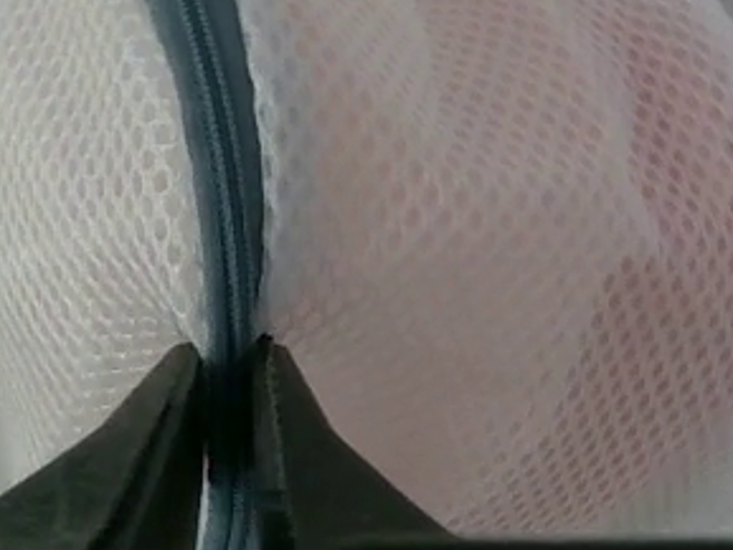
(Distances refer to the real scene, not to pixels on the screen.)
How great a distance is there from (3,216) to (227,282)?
55 mm

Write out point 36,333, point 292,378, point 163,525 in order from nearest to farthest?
point 163,525 < point 292,378 < point 36,333

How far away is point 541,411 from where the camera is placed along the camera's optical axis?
171mm

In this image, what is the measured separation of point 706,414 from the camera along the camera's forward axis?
19.1 centimetres

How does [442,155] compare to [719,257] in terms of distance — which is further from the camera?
[719,257]

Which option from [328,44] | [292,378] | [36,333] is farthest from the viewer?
[36,333]

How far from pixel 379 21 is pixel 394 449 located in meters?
0.067

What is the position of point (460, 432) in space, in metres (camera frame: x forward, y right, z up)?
(0.163, 0.015, -0.025)

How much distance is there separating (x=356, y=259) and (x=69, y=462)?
0.199ft

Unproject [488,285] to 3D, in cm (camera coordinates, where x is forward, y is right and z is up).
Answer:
(15.8, 1.9, -0.1)

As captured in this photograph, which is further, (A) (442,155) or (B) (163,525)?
(A) (442,155)

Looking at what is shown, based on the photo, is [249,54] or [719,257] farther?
[719,257]

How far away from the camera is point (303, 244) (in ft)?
0.460

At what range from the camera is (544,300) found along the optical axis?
0.165 meters

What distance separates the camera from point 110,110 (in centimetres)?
14.7

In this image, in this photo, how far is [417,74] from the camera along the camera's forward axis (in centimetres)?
15.6

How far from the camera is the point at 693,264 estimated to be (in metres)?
0.181

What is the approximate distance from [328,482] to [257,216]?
54 mm

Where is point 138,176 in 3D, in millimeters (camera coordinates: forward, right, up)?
(144, -34, 15)

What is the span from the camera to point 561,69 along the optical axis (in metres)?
0.173

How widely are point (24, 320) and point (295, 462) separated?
0.091m

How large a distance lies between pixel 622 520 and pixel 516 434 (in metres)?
0.037

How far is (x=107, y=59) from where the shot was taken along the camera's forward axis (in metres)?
0.147
